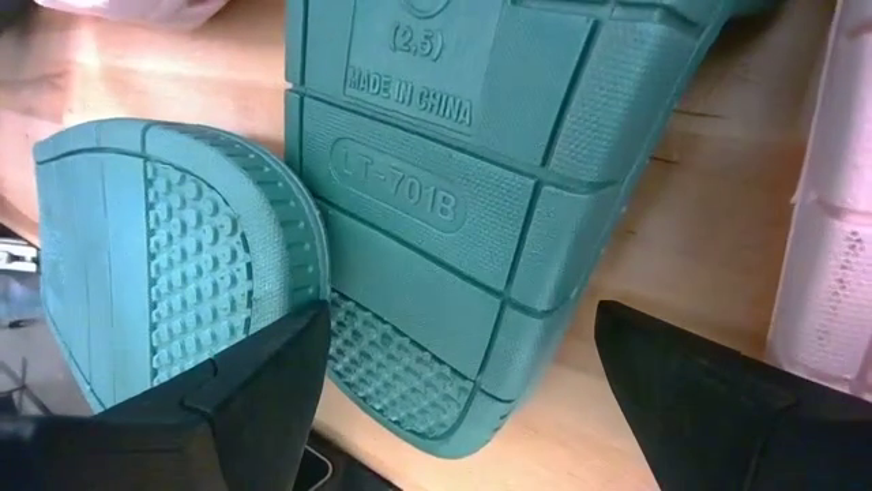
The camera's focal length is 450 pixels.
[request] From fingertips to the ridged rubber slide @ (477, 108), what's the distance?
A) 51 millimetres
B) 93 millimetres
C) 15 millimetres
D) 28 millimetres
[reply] A) 51 millimetres
